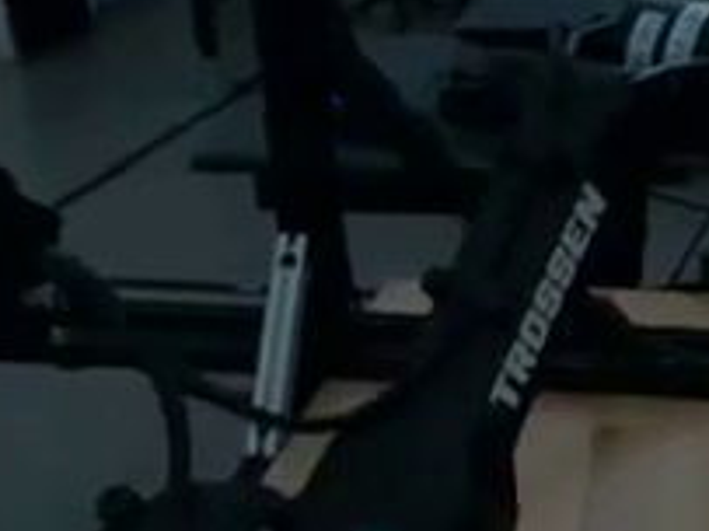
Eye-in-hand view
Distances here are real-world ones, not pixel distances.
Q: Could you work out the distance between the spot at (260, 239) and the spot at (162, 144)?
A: About 1.11 m, straight-line.
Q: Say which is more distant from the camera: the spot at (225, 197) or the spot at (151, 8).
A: The spot at (151, 8).
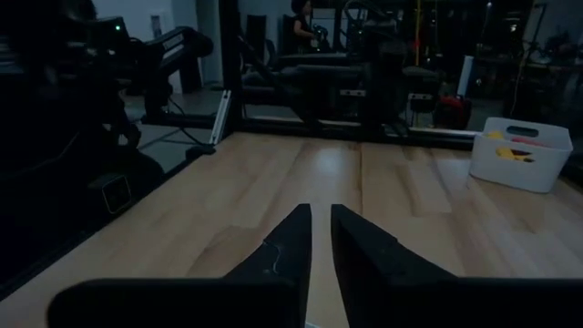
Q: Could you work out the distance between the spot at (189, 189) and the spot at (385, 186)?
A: About 0.33 m, straight-line.
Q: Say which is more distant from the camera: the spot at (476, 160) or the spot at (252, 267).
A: The spot at (476, 160).
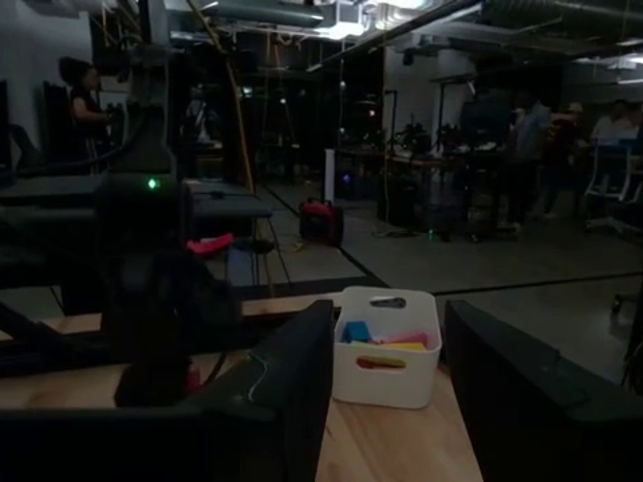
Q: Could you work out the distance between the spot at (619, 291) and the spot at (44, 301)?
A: About 3.83 m, straight-line.
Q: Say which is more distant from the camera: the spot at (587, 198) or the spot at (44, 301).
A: The spot at (587, 198).
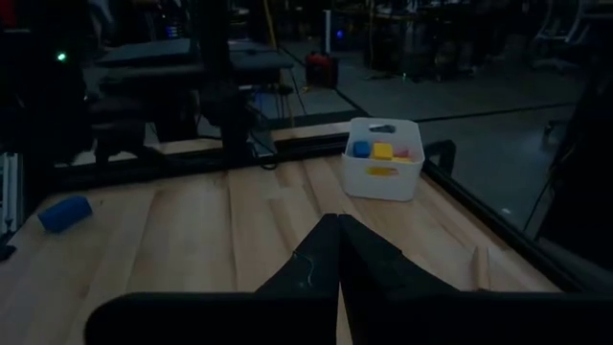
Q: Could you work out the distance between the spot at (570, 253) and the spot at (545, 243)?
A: About 0.11 m, straight-line.
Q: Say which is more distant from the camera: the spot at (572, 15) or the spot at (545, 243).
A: The spot at (572, 15).
